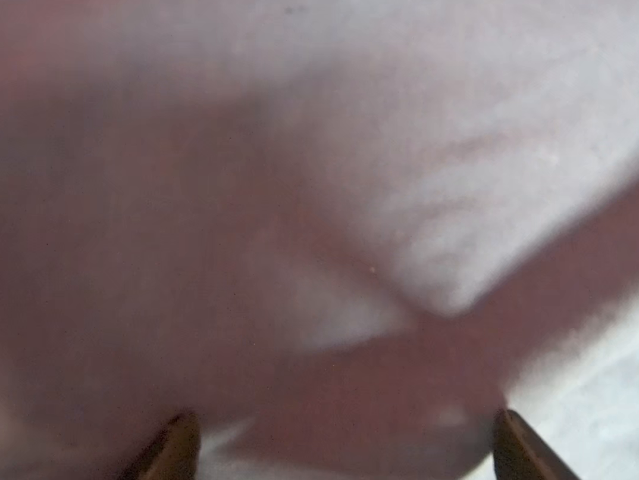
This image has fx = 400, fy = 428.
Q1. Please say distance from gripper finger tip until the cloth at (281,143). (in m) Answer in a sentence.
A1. The cloth at (281,143) sits 0.065 meters from the gripper's fingertips.

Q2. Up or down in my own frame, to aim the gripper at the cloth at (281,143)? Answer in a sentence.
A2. To aim directly at the cloth at (281,143), the end effector must shift, in its own frame, up.

